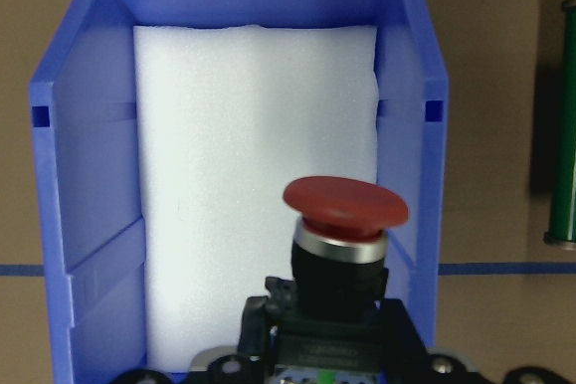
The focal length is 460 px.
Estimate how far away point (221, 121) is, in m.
0.331
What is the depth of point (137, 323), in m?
0.336
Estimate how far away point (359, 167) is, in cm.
33.5
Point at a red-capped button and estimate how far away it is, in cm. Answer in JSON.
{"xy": [339, 207], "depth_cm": 13.1}
